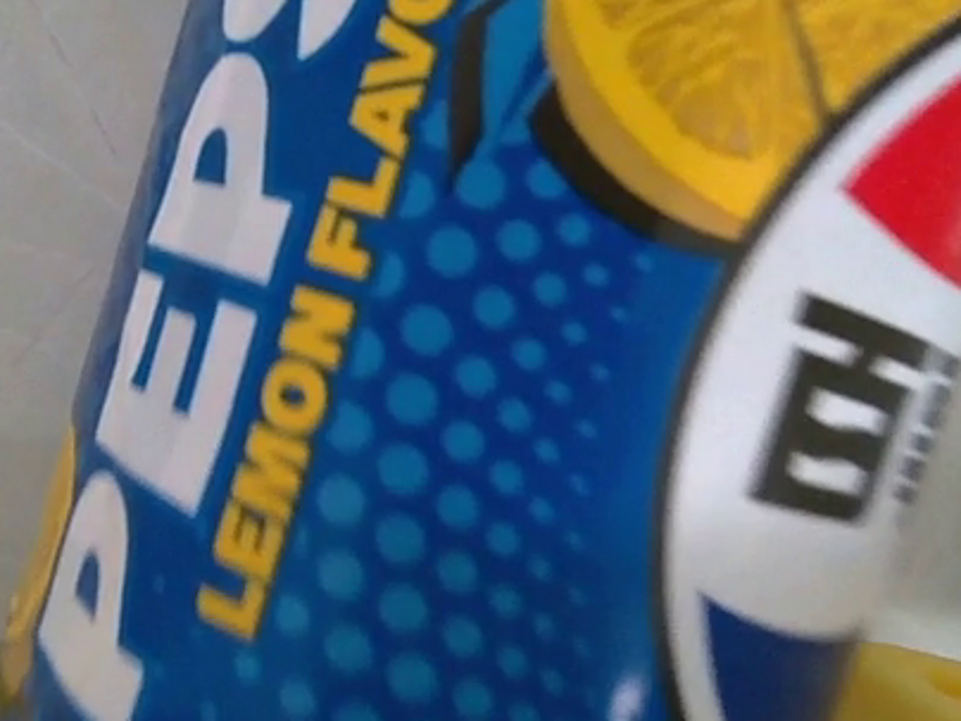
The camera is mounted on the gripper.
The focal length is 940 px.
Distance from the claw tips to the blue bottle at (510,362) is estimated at 50 millimeters.
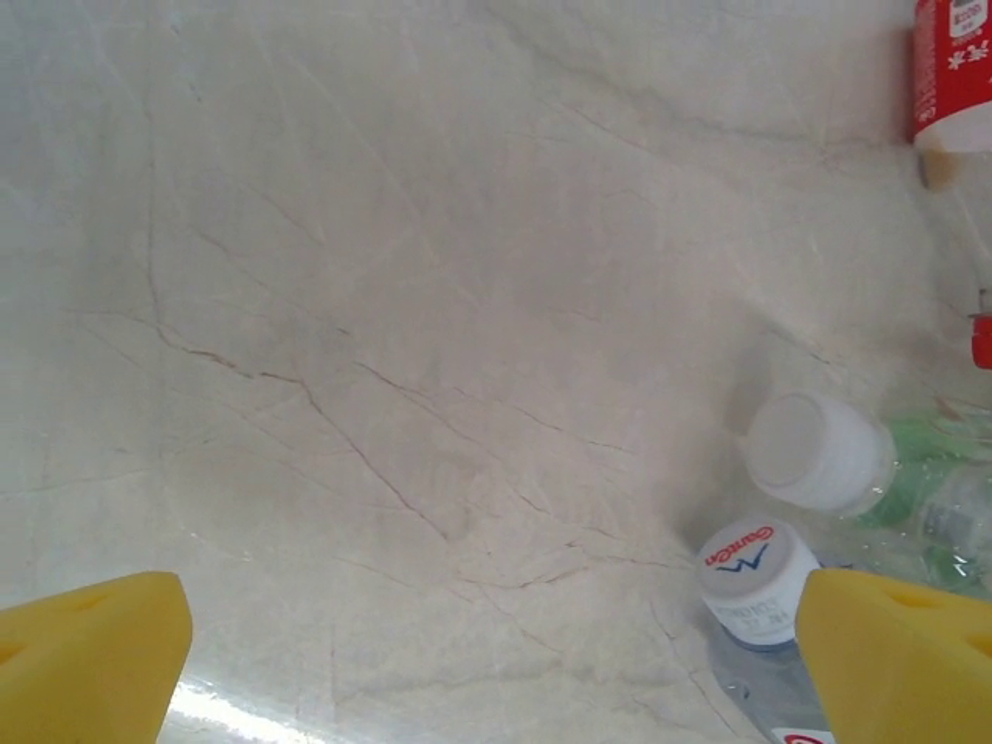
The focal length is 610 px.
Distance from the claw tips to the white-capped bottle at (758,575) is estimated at 99 millimeters.
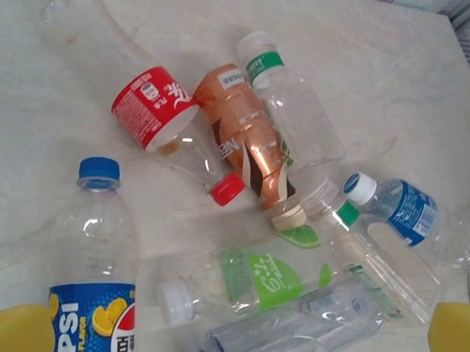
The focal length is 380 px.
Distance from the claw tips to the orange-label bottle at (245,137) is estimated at 256 millimeters.
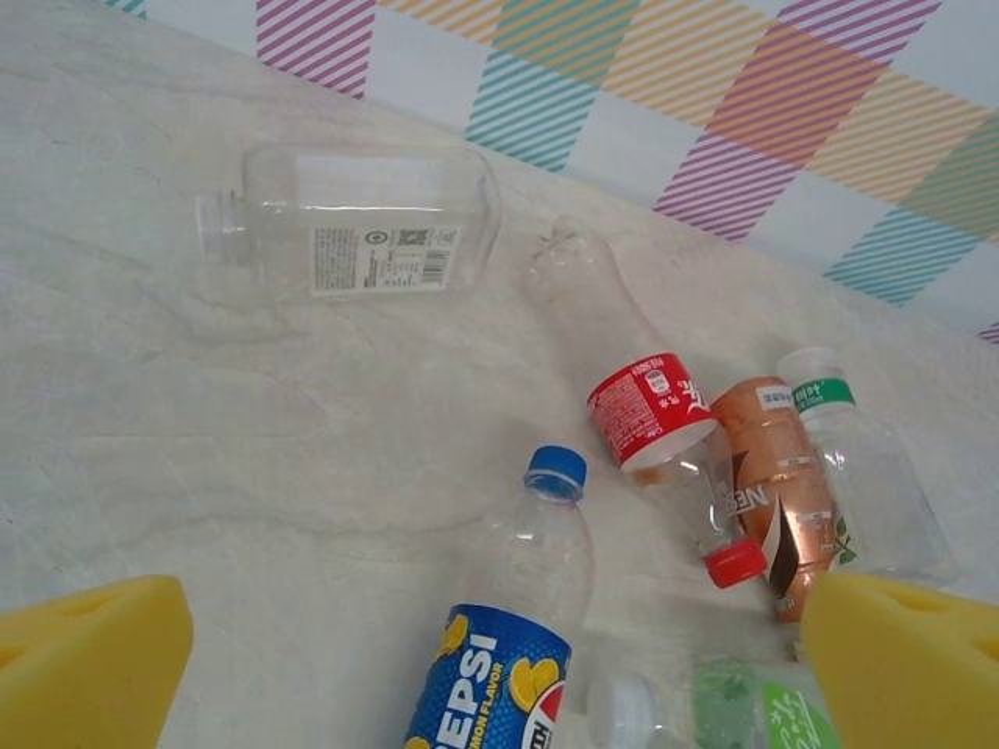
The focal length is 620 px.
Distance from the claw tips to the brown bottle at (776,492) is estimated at 293 millimeters.
